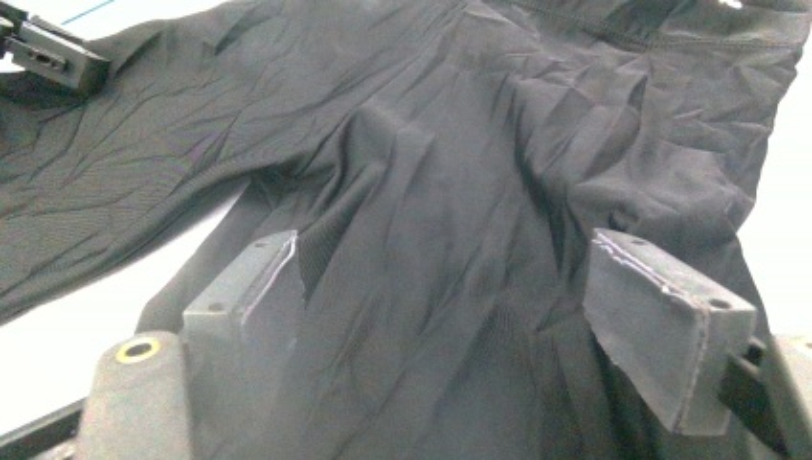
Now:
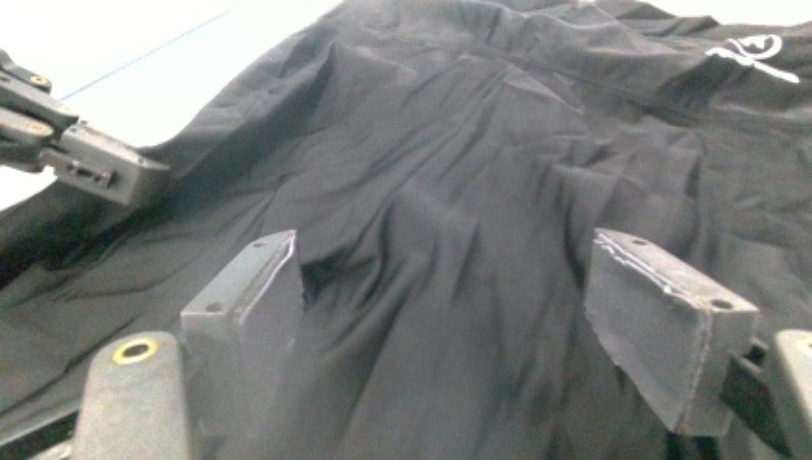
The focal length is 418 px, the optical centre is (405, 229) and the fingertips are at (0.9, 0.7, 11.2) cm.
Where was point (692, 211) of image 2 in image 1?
[633, 119]
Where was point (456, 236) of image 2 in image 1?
[414, 147]
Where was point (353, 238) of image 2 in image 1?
[313, 147]
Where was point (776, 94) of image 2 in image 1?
[722, 20]
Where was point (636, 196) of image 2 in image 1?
[583, 105]
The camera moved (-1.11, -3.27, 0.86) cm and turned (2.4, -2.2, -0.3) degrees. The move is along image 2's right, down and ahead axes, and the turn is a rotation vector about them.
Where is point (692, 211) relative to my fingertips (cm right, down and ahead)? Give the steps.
Same point in image 1: (633, 119)
Lens distortion: small
Without the rotation = (633, 119) rotated by (-2.4, 2.2, 0.3) degrees = (652, 137)
Shift in y = 137 - 211 = -74 px
Pixels from centre = 137 - 229 = -92 px
Depth = (focal length * move down - pixels from centre * move ahead) / shift = (418 * (-3.27) - (-92) * 0.86) / (-74) = (-1366.86 - (-79.12)) / (-74) = -1287.74 / (-74) = 17.4 cm
Right of the camera: about 12.1 cm
Down from the camera: about -0.7 cm
From the fingertips = (right, down, depth) - fingertips = (12.1, -0.7, 17.4) - (0.9, 0.7, 11.2) = (11.2, -1.4, 6.2) cm
Between the fingers? no
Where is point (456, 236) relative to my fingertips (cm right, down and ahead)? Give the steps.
Same point in image 1: (414, 147)
Lens distortion: small
Without the rotation = (414, 147) rotated by (-2.4, 2.2, 0.3) degrees = (430, 165)
Shift in y = 165 - 236 = -71 px
Pixels from centre = 165 - 229 = -64 px
Depth = (focal length * move down - pixels from centre * move ahead) / shift = (418 * (-3.27) - (-64) * 0.86) / (-71) = (-1366.86 - (-55.04)) / (-71) = -1311.82 / (-71) = 18.5 cm
Right of the camera = (x - centre x) * depth / focal length = (456 - 405) * 18.5 / 418 = 2.3 cm
Down from the camera = (y - centre y) * depth / focal length = (236 - 229) * 18.5 / 418 = 0.3 cm
From the fingertips = (right, down, depth) - fingertips = (2.3, 0.3, 18.5) - (0.9, 0.7, 11.2) = (1.4, -0.4, 7.3) cm
Between the fingers? no
